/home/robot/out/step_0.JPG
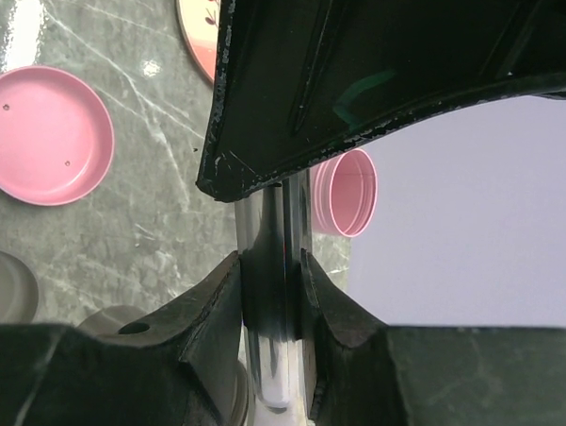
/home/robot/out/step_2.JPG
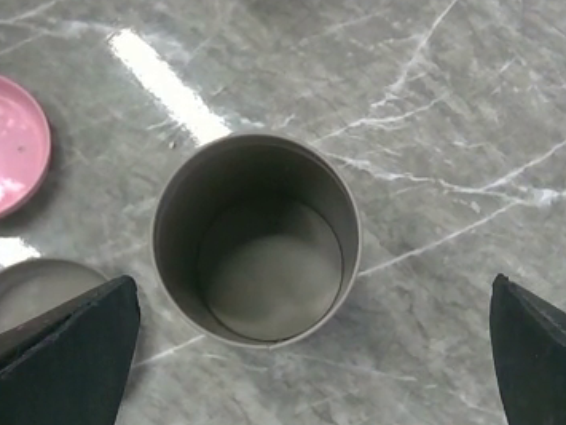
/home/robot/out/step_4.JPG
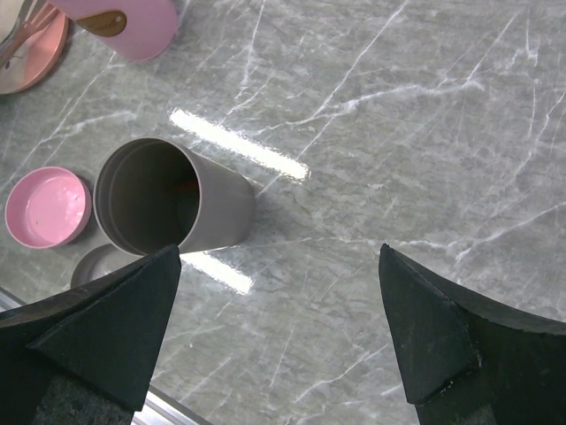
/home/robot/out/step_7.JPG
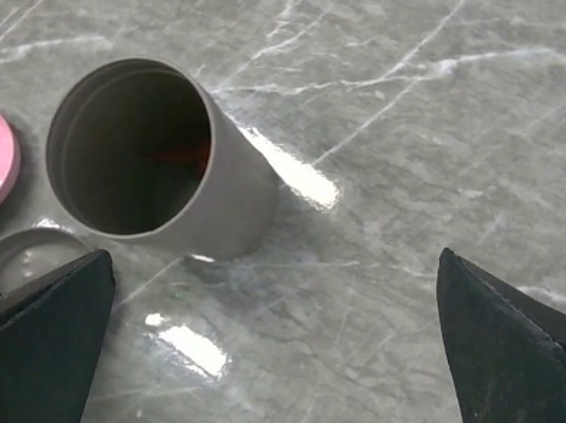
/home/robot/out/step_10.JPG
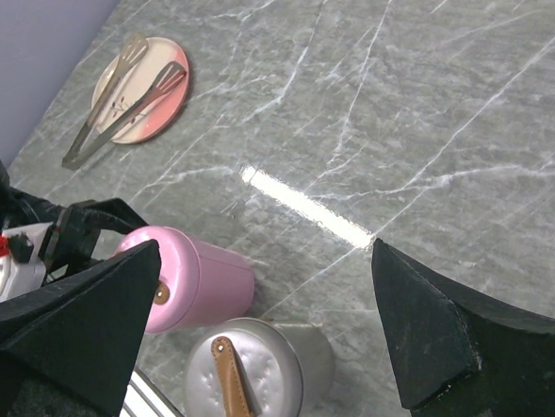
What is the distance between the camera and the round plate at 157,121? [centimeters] 62.3 centimeters
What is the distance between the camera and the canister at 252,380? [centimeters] 30.2 centimeters
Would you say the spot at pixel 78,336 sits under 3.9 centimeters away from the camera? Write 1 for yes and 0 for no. 0
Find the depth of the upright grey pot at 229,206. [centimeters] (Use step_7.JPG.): 35.3 centimeters
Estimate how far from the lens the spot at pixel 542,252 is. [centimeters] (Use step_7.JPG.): 40.5 centimeters
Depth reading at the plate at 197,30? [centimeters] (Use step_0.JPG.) 42.5 centimeters
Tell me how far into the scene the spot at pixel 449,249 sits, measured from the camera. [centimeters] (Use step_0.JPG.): 62.8 centimeters
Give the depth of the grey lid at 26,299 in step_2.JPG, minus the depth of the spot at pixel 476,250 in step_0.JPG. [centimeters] -15.3 centimeters
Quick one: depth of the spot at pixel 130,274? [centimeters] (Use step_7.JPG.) 46.6 centimeters
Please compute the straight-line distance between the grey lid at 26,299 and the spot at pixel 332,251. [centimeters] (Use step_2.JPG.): 21.6 centimeters
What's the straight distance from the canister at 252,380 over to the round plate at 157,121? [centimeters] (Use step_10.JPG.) 46.8 centimeters
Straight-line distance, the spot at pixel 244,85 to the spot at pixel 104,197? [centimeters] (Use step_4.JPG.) 23.0 centimeters
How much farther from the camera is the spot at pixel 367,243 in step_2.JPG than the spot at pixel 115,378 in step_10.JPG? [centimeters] 34.9 centimeters
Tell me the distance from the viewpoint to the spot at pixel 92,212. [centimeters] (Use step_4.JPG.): 48.0 centimeters
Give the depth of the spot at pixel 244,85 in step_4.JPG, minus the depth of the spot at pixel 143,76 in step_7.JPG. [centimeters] 10.5 centimeters
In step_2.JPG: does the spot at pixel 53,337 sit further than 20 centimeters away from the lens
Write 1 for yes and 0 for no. 0
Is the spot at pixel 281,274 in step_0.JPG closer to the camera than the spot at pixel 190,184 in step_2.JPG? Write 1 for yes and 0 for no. 1
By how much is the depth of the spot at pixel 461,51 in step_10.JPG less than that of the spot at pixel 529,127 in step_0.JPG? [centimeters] 9.2 centimeters
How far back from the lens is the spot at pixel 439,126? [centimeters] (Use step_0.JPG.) 66.4 centimeters
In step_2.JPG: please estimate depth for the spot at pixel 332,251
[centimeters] 45.7 centimeters
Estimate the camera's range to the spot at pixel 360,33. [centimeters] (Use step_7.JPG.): 46.1 centimeters
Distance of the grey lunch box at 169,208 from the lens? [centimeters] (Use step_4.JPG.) 43.0 centimeters
